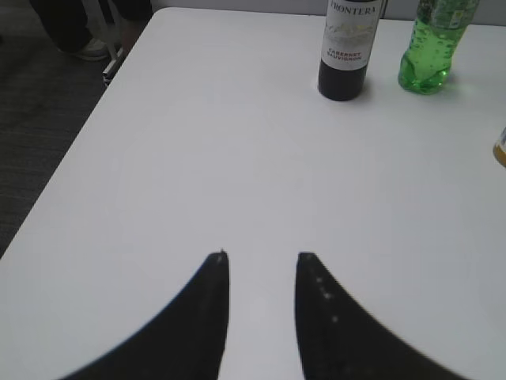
which direction should the robot hand go, and how much, to face the wine bottle near (352, 19) straight on
[inches] Return JSON. Use signs: + is right and up.
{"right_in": 4.1, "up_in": 3.4}
The wine bottle near (352, 19) — how far ahead of the fingertips along the approach axis? [inches] Return JSON.
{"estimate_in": 14.8}
